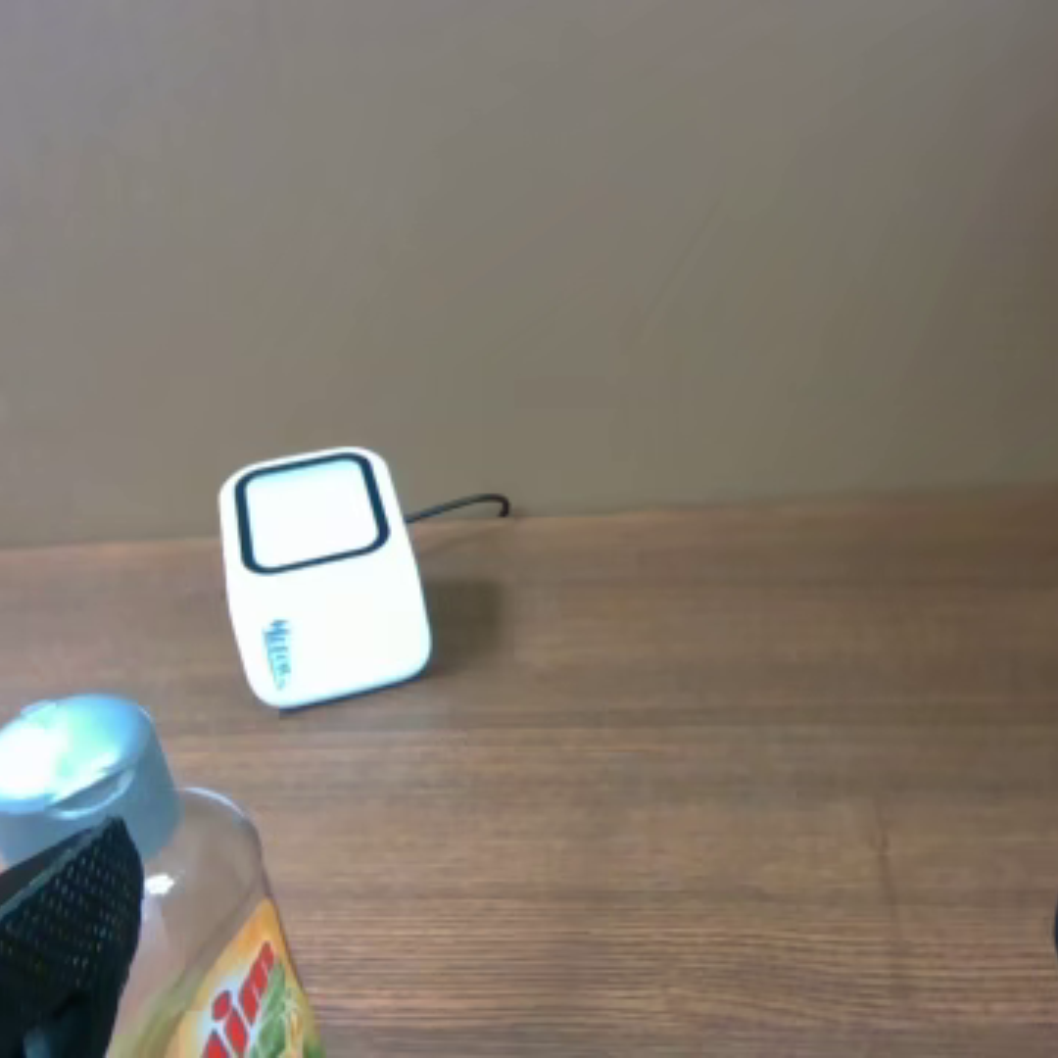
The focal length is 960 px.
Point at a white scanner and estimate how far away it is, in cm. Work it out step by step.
Location: (330, 627)
Opposite edges: (229, 598), (411, 552)
Apparent span = √((411 - 229)² + (598 - 552)²) = 188 px
True span ≈ 8.7 cm
Distance = focal length · true span / apparent span = 960 · 8.7 / 188 = 44.4 cm
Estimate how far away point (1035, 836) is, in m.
0.344
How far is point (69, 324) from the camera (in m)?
0.605
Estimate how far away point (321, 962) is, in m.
0.323
